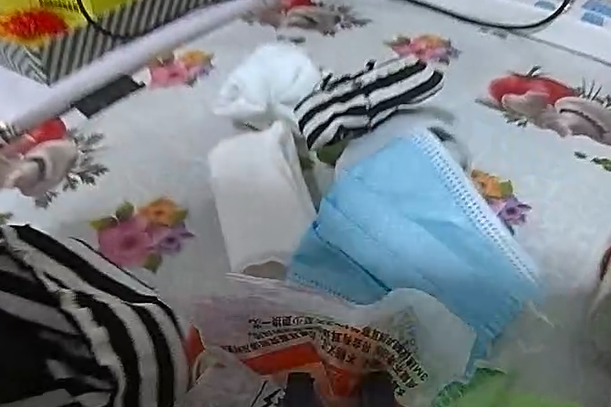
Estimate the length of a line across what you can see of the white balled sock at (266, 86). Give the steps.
Actual span ≈ 5.3 cm
Edges: (237, 122), (300, 48)
Apparent span = √((300 - 237)² + (122 - 48)²) = 97 px
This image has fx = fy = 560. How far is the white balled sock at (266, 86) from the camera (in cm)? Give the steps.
Depth = focal length × actual span / apparent span = 560 × 5.3 / 97 = 30.6 cm
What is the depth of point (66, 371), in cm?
12.9
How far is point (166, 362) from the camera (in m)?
0.13
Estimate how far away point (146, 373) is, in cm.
12.4
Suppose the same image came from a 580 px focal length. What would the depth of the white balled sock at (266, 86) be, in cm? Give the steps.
Depth = focal length × actual span / apparent span = 580 × 5.3 / 97 = 31.7 cm
